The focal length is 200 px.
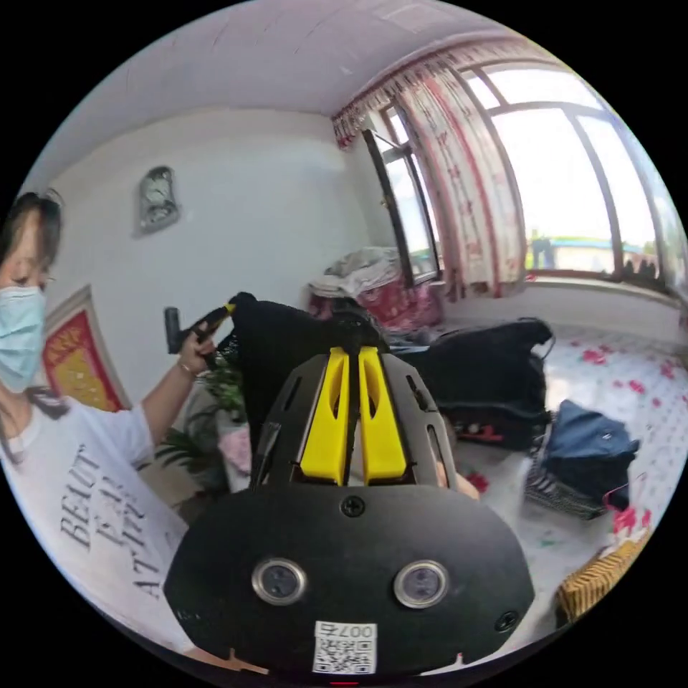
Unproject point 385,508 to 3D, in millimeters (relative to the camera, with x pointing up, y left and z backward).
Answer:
(-41, -10, -43)

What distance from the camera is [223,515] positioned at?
0.128 feet

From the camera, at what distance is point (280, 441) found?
2.65 inches

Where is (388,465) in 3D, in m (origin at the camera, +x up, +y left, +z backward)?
(-0.037, -0.014, -0.059)

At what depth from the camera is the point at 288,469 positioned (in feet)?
0.191

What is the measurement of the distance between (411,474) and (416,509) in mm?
16

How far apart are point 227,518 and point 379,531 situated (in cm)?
4.1

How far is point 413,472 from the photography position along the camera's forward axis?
5.6cm

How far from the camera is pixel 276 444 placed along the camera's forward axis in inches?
2.62

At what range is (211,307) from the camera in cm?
123.8

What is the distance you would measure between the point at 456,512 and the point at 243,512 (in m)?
0.058

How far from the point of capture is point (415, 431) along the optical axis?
68 mm

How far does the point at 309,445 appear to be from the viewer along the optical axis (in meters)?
0.066

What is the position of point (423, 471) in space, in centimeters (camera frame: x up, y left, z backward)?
(-3.8, -2.5, -5.6)

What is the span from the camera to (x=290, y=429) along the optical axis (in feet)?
0.234
